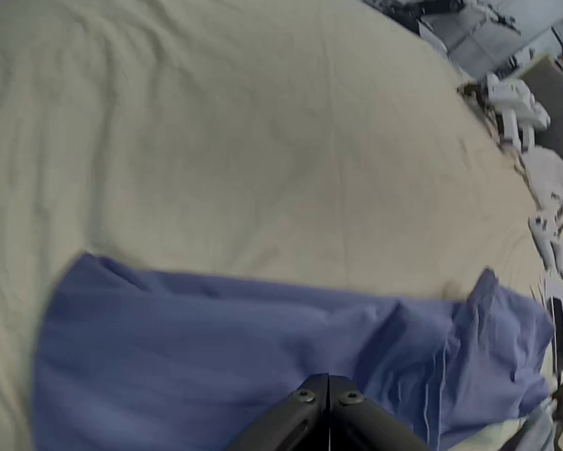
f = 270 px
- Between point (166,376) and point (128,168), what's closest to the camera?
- Point (166,376)
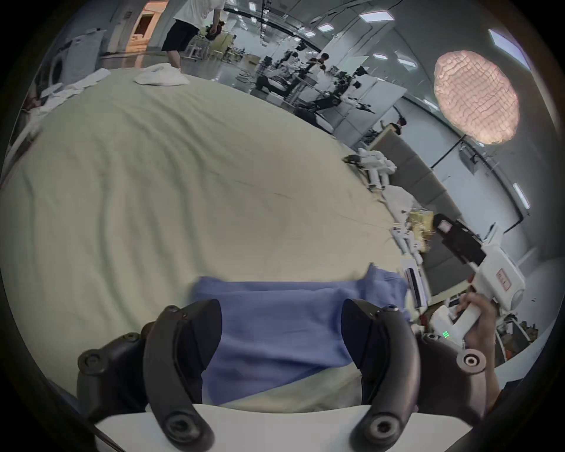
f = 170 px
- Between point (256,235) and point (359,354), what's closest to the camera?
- Point (359,354)
